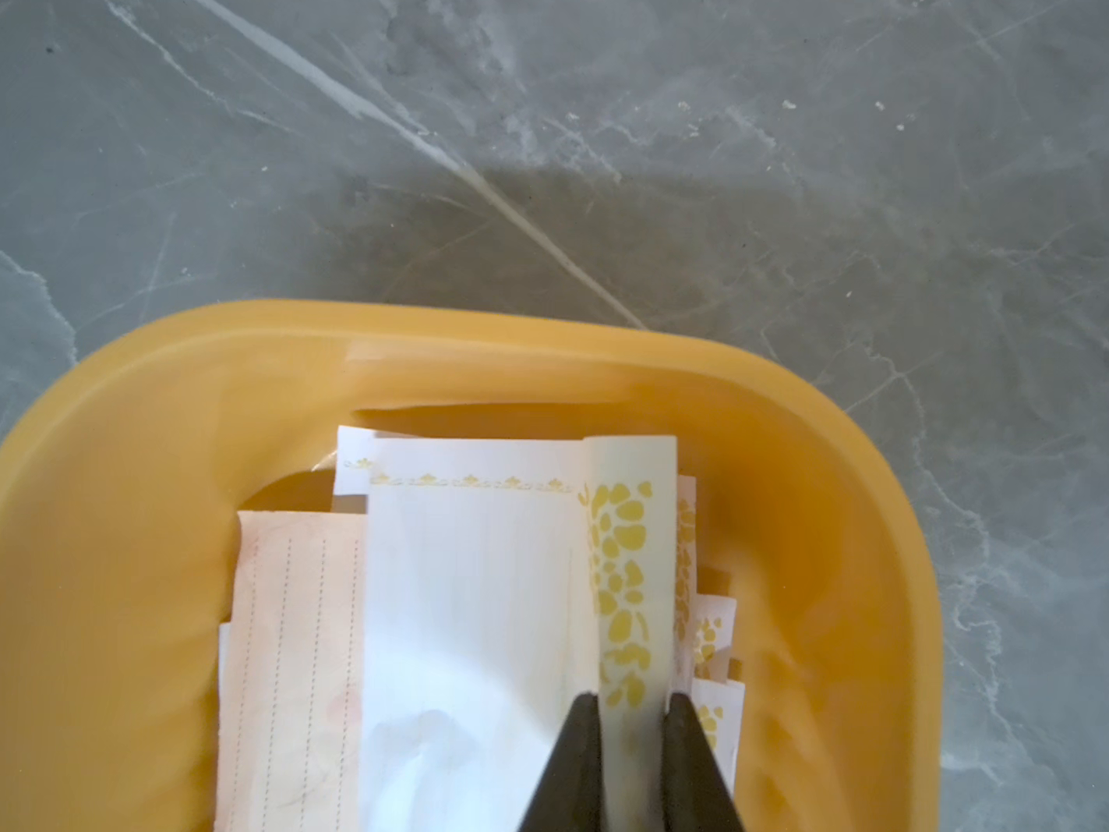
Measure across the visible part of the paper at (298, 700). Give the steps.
Physical span: about 3.3 cm
Edges: (222, 699), (359, 702)
Span in the image = sqrt((359 - 222)^2 + (702 - 699)^2) = 137 px
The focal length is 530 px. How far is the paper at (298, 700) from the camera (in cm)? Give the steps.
Distance = focal length * physical span / span in the image = 530 * 3.3 / 137 = 12.8 cm
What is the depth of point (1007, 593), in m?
0.16
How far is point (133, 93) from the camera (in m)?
0.16
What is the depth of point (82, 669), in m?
0.10
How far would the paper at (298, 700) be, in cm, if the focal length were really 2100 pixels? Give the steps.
Distance = focal length * physical span / span in the image = 2100 * 3.3 / 137 = 50.6 cm
